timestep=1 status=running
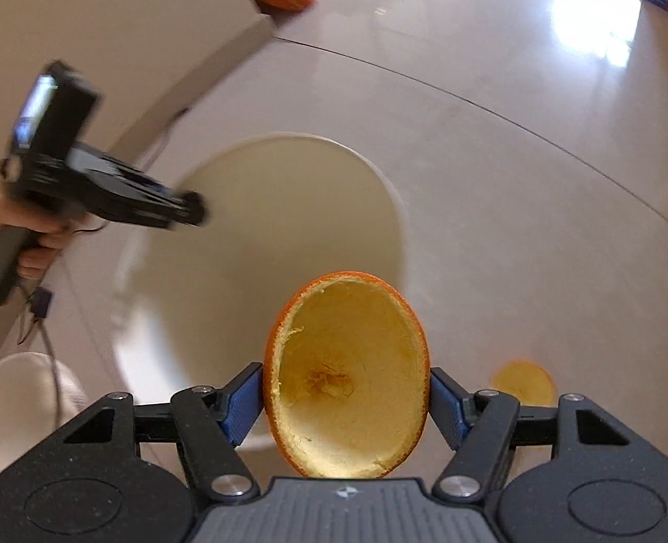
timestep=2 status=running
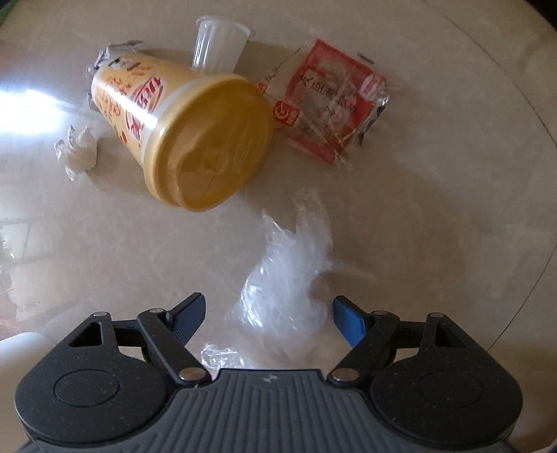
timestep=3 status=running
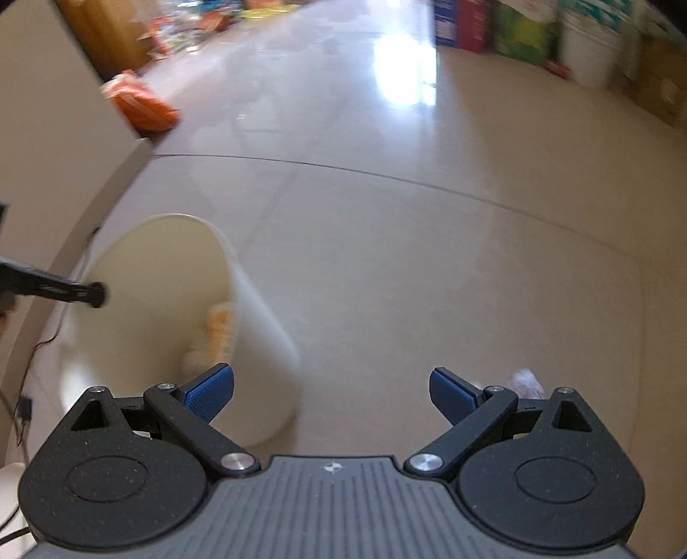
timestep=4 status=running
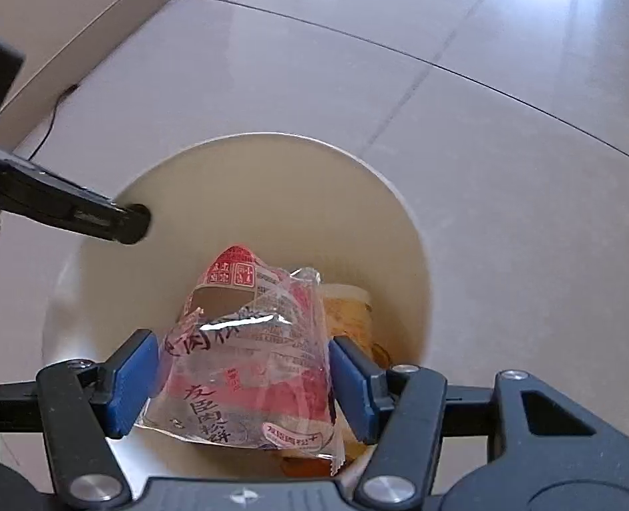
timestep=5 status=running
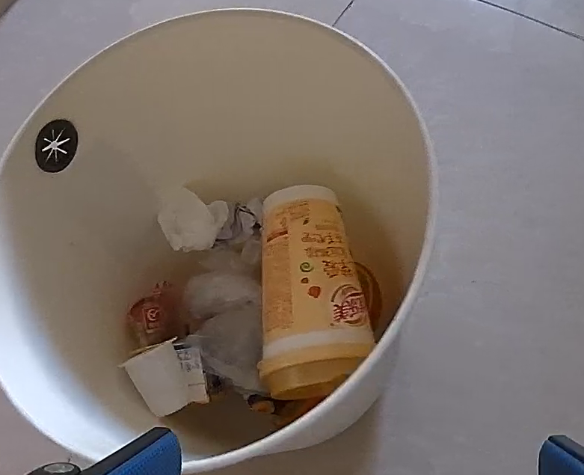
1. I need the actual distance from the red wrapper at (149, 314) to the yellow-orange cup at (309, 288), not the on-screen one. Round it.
0.13 meters
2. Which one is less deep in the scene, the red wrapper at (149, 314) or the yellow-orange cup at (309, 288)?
The yellow-orange cup
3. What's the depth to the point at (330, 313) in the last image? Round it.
0.31 meters
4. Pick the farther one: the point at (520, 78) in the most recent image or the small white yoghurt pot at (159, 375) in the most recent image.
The point at (520, 78) in the most recent image
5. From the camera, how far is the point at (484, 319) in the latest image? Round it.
0.43 meters
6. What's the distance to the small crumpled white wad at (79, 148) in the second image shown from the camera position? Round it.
0.17 meters
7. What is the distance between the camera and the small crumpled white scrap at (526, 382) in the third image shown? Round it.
0.39 meters
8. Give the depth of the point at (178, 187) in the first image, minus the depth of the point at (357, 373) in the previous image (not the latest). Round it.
0.22 meters
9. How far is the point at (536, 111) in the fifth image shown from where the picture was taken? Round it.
0.51 meters
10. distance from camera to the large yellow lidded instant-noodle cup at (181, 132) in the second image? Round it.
0.10 meters
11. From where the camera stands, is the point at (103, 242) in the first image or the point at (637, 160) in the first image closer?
The point at (637, 160) in the first image
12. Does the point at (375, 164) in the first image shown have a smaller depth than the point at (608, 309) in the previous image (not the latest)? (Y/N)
N
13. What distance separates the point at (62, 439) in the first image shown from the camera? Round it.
0.06 meters
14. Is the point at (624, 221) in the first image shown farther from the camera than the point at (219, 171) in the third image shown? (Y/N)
N
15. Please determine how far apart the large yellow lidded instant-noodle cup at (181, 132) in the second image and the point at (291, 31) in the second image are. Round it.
0.14 meters
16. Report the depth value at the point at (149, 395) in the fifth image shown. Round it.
0.35 meters
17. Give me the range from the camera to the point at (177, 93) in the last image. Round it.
0.28 meters
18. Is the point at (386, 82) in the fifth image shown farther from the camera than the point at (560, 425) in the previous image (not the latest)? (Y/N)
Y
